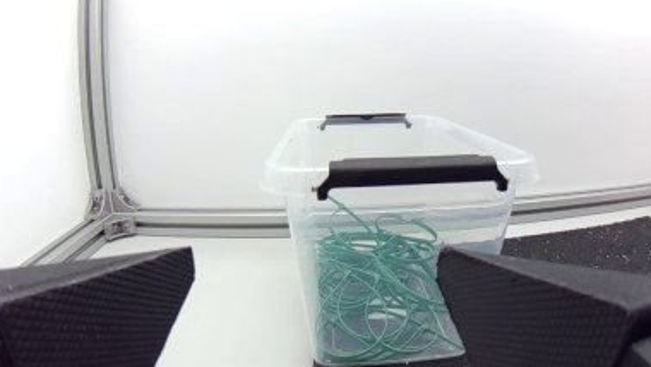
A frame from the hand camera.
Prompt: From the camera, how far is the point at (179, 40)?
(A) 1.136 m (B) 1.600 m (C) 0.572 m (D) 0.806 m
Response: C

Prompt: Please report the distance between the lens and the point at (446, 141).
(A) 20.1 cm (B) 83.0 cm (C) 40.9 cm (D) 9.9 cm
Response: C

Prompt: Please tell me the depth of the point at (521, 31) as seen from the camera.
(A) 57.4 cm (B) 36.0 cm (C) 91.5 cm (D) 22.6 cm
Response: A

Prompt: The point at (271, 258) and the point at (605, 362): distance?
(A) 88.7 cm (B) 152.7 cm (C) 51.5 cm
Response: C

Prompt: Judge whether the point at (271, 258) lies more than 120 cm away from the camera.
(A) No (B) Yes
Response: A

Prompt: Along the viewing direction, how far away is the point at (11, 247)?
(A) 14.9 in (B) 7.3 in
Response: A

